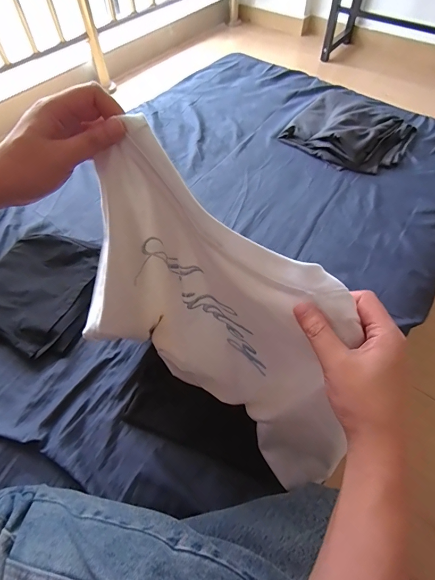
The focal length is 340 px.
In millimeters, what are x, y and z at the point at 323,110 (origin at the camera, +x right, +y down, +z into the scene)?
(313, -532, 1005)

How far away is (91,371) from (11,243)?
37.9 centimetres

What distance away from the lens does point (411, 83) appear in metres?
1.841

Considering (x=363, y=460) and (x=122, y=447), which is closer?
(x=363, y=460)

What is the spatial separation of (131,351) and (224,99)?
2.842 feet

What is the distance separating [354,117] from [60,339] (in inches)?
37.17

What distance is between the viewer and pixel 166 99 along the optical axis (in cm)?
109.1

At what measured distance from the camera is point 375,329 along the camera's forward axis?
0.869 feet

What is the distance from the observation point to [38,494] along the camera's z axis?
0.394m

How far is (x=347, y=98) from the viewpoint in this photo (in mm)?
1043

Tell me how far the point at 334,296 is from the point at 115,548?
11.70 inches

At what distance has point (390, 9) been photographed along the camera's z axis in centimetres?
169.8

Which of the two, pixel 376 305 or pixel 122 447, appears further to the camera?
pixel 122 447

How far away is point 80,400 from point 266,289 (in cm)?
42.8

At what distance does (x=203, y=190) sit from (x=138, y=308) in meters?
0.449

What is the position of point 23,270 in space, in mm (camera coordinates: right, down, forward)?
(-414, -42, 722)

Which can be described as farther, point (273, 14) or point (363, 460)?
point (273, 14)

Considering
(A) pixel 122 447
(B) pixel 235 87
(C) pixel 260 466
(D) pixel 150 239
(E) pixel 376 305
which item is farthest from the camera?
(B) pixel 235 87

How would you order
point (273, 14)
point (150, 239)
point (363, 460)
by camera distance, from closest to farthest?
point (363, 460), point (150, 239), point (273, 14)

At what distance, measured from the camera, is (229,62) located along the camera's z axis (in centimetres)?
121.1

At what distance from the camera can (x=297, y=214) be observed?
31.37 inches

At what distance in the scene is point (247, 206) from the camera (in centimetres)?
81.8

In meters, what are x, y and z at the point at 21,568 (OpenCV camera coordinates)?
(-0.178, 0.252, 0.307)
